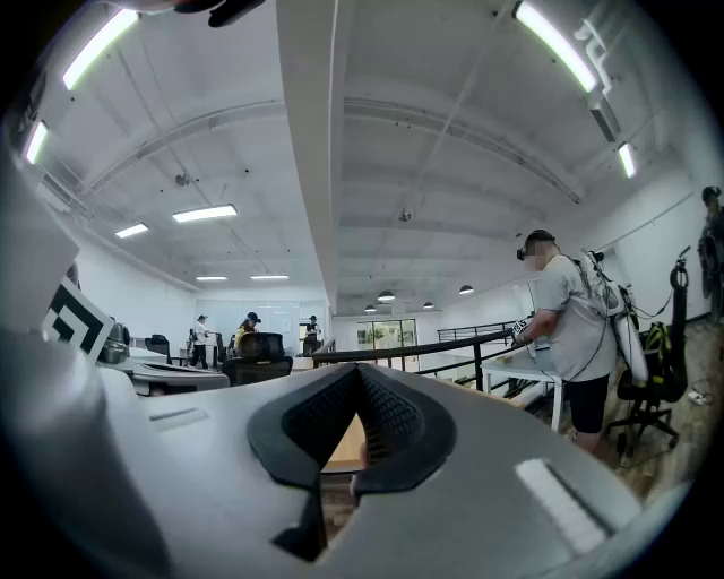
Q: Tell me which of the point at (417,215) and the point at (207,266) sits nearer to the lens.
A: point at (417,215)
Q: Give me the depth of the point at (313,271). (Unit: meters)
A: 6.24
Q: I'm wondering how far the point at (370,318) is from the point at (281,178). (Unit: meters)
A: 6.04
Q: Give the depth of the point at (415,244) relative to the camera. (Unit: meters)
A: 5.03
Q: Which of the point at (370,318) or the point at (281,178) is the shorter distance from the camera?
A: point at (281,178)
